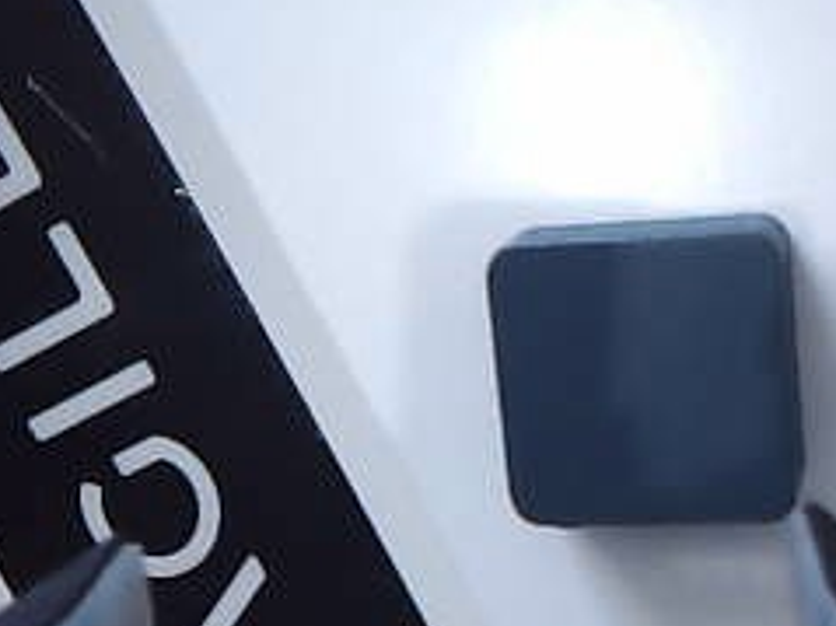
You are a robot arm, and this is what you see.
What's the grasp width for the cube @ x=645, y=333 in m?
approximately 0.032 m
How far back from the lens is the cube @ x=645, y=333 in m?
approximately 0.170 m
